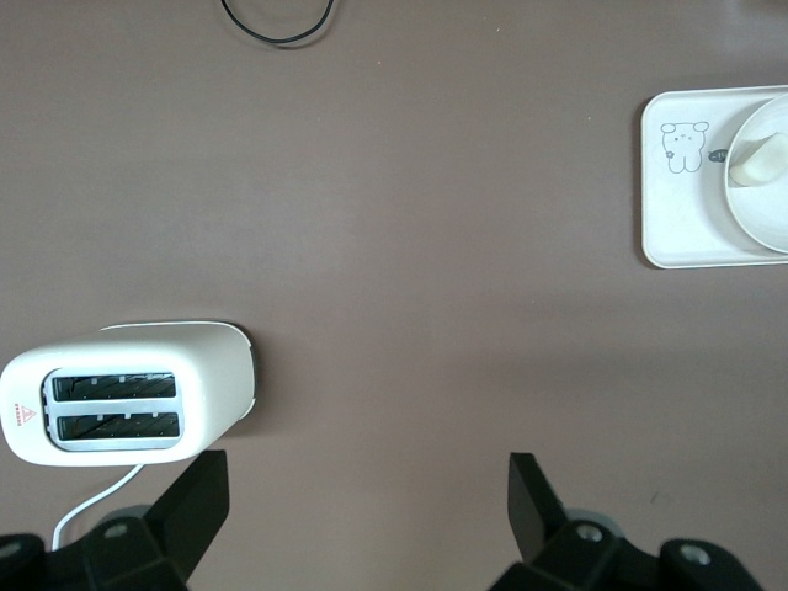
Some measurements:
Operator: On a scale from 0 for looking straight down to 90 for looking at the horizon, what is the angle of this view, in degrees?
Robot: 4 deg
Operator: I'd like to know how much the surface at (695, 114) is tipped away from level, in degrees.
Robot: 0 deg
